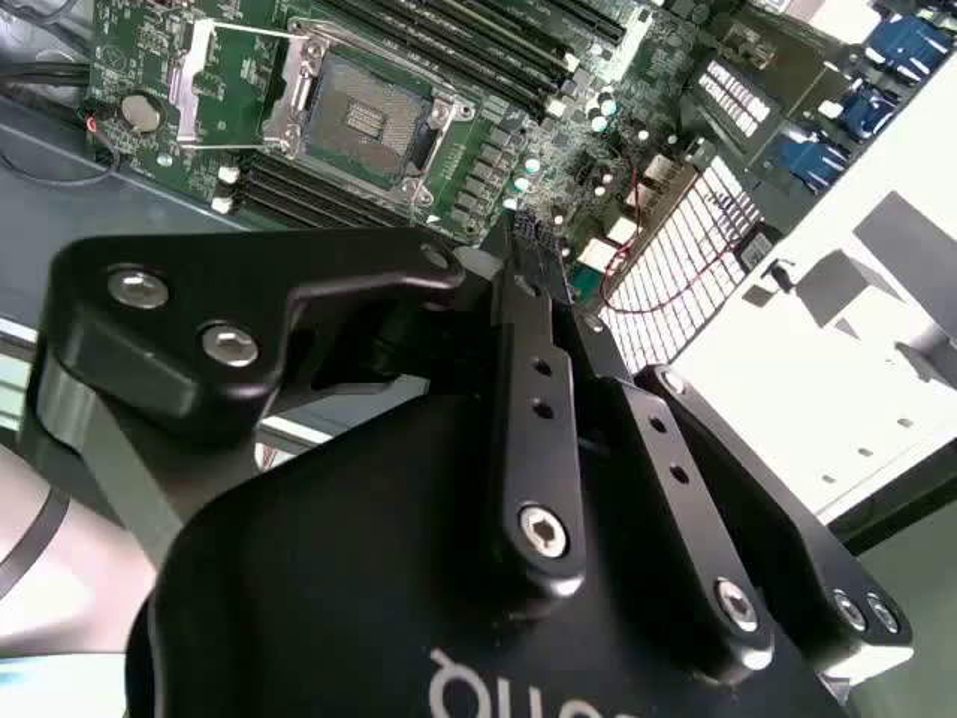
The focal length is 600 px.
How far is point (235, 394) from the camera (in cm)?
7.0
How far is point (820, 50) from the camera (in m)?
0.20
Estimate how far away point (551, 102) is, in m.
0.29
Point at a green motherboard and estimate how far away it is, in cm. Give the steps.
Position in the image: (323, 112)
Edges: (99, 123), (676, 123)
Apparent size = 676 − 99 = 577 px
Physical size ≈ 31.9 cm
Distance from the camera = focal length × physical size / apparent size = 600 × 31.9 / 577 = 33.2 cm
